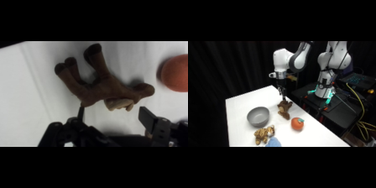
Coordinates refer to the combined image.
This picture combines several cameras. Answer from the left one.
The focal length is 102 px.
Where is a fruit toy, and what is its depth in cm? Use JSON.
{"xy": [175, 73], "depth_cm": 23.5}
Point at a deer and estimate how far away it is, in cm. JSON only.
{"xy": [102, 81], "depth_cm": 22.7}
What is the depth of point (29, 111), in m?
0.280
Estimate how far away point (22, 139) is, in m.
0.303
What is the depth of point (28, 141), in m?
0.307
